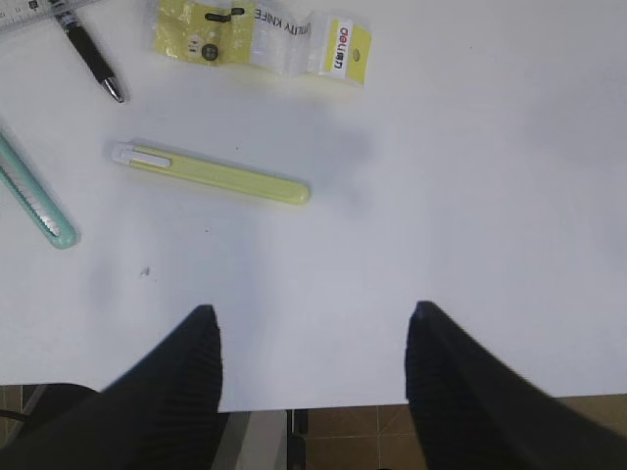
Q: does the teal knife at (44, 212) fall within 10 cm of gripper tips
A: no
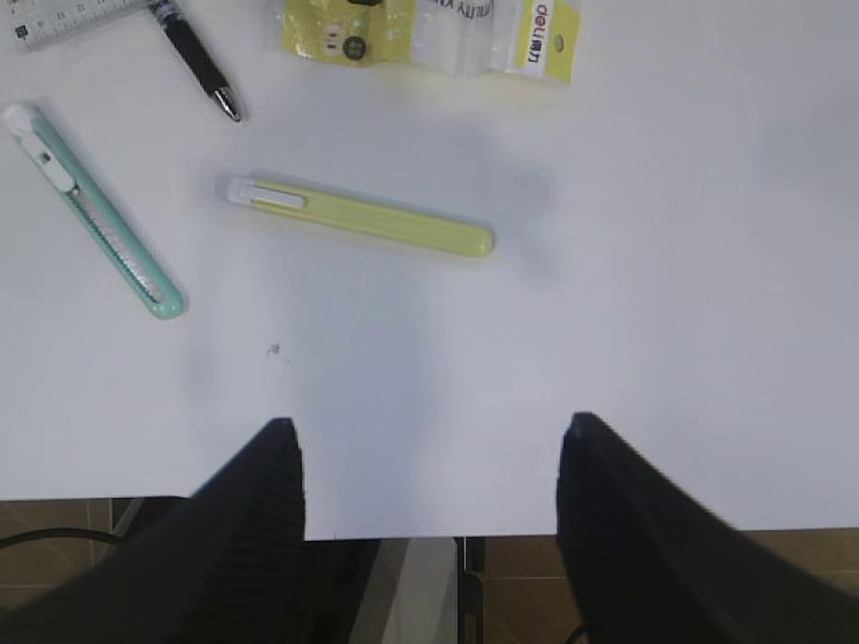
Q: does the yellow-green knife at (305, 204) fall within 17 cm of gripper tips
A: no
